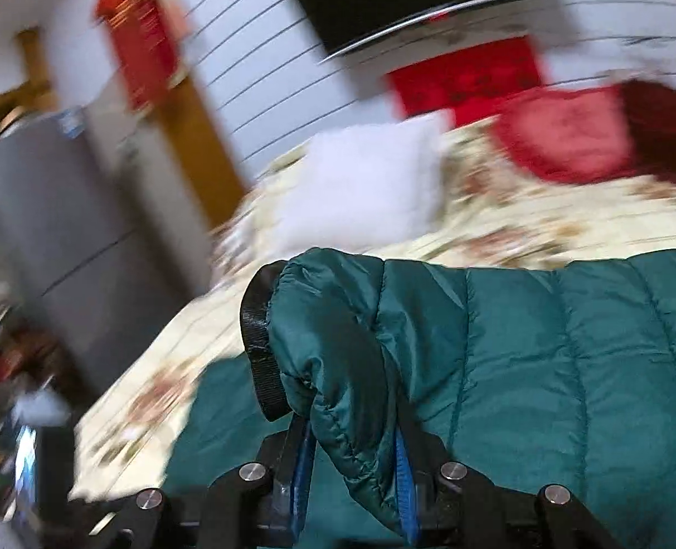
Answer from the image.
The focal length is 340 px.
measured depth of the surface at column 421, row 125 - 0.774 metres
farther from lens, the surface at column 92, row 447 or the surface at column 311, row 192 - the surface at column 311, row 192
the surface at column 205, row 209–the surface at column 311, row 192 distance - 0.826 metres
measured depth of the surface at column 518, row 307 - 0.162 metres
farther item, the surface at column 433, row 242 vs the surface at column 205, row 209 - the surface at column 205, row 209
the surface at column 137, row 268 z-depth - 1.345 metres
